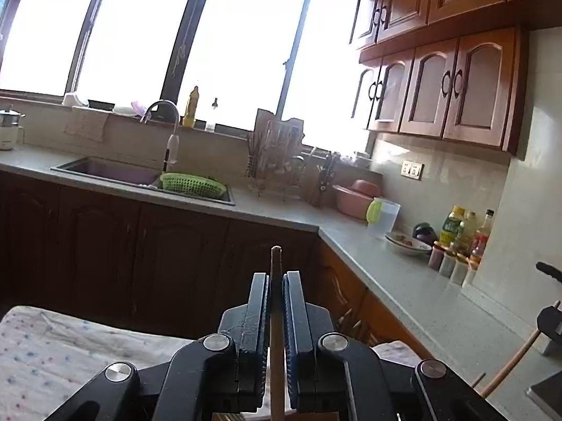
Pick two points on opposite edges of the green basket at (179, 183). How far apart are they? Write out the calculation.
Actual size ≈ 28.8 cm
Opposite edges: (160, 180), (227, 190)
Apparent size = √((227 − 160)² + (190 − 180)²) = 68 px
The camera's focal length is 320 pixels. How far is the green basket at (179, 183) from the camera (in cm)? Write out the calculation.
Distance from the camera = focal length × actual size ÷ apparent size = 320 × 28.8 ÷ 68 = 135.5 cm
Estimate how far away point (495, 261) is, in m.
0.75
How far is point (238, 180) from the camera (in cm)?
170.0
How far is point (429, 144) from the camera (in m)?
1.36
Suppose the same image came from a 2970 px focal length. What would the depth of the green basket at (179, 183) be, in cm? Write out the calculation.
Distance from the camera = focal length × actual size ÷ apparent size = 2970 × 28.8 ÷ 68 = 1257.9 cm
